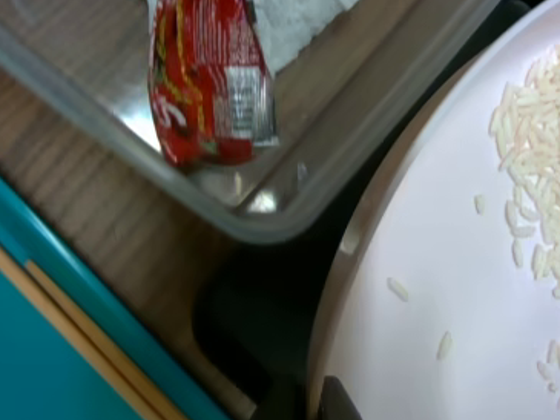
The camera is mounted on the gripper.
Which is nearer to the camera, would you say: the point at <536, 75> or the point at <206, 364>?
The point at <536, 75>.
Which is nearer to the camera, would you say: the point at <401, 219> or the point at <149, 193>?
The point at <401, 219>.
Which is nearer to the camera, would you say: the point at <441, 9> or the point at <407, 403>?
The point at <407, 403>.
